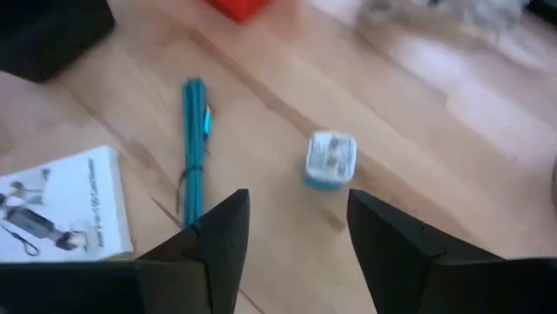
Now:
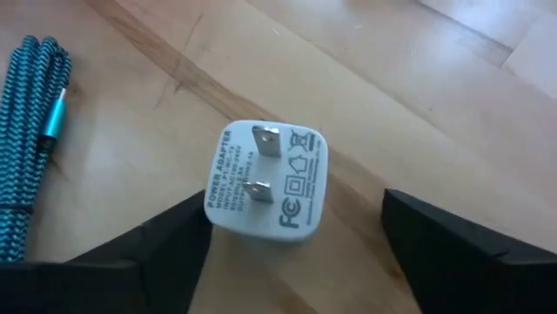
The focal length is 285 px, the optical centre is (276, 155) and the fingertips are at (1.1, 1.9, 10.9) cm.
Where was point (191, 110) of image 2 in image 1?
[274, 120]
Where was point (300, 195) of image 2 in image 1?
[345, 164]
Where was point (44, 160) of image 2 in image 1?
[203, 145]
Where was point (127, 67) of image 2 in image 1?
[237, 95]
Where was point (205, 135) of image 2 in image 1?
[285, 135]
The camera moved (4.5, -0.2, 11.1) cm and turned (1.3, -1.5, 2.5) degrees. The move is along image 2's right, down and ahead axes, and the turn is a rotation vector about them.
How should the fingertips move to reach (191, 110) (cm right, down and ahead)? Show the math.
Same point in image 1: (274, 120)
Lens distortion: small
Without the rotation = (274, 120) rotated by (-1.3, 1.5, -2.5) degrees = (280, 126)
Disparity in x = 280 − 191 = 89 px
Pixels from centre = 280 − 276 = 4 px
Depth = (focal length × move right − pixels from centre × move ahead) ÷ disparity = (285 × 4.5 − 4 × 11.1) ÷ 89 = (1282.5 − 44.4) ÷ 89 = 1238.1 ÷ 89 = 13.9 cm
Right of the camera = (x − centre x) × depth ÷ focal length = (191 − 276) × 13.9 ÷ 285 = -4.1 cm
Down from the camera = (y − centre y) × depth ÷ focal length = (110 − 155) × 13.9 ÷ 285 = -2.2 cm
From the fingertips = (right, down, depth) − fingertips = (-4.1, -2.2, 13.9) − (1.1, 1.9, 10.9) = (-5.2, -4.1, 3.0) cm
Between the fingers? no
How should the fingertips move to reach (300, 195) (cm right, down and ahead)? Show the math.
Same point in image 1: (345, 164)
Lens distortion: small
Without the rotation = (345, 164) rotated by (-1.3, 1.5, -2.5) degrees = (353, 167)
Disparity in x = 353 − 300 = 53 px
Pixels from centre = 353 − 276 = 77 px
Depth = (focal length × move right − pixels from centre × move ahead) ÷ disparity = (285 × 4.5 − 77 × 11.1) ÷ 53 = (1282.5 − 854.7) ÷ 53 = 427.8 ÷ 53 = 8.1 cm
Right of the camera = (x − centre x) × depth ÷ focal length = (300 − 276) × 8.1 ÷ 285 = 0.7 cm
Down from the camera = (y − centre y) × depth ÷ focal length = (195 − 155) × 8.1 ÷ 285 = 1.1 cm
From the fingertips = (right, down, depth) − fingertips = (0.7, 1.1, 8.1) − (1.1, 1.9, 10.9) = (-0.4, -0.8, -2.8) cm
Between the fingers? maybe
